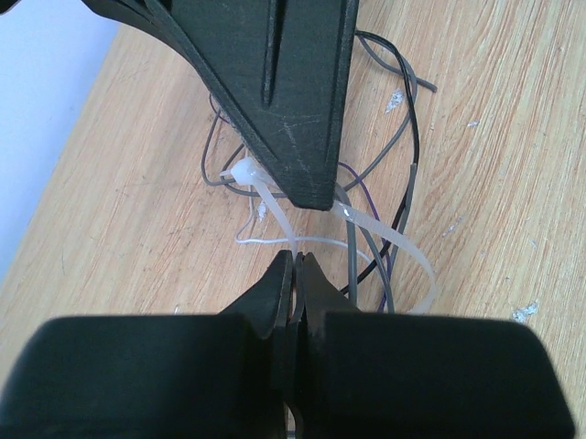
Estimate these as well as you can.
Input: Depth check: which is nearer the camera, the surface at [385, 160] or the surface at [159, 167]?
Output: the surface at [385, 160]
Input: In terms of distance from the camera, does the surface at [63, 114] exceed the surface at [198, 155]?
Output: yes
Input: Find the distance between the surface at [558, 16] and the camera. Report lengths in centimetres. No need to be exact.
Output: 18cm
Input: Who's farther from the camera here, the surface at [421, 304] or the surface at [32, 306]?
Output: the surface at [32, 306]
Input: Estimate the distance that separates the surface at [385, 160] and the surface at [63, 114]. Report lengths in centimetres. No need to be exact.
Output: 57cm
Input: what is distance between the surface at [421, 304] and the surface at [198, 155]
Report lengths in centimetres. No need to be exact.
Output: 24cm
